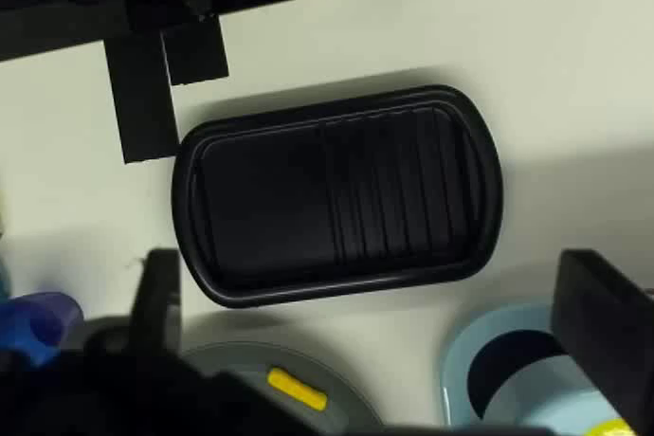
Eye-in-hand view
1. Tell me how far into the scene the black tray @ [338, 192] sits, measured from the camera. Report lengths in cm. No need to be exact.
57 centimetres
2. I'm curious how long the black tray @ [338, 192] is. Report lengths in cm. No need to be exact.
26 centimetres
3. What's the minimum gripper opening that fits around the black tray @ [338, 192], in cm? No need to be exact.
15 centimetres
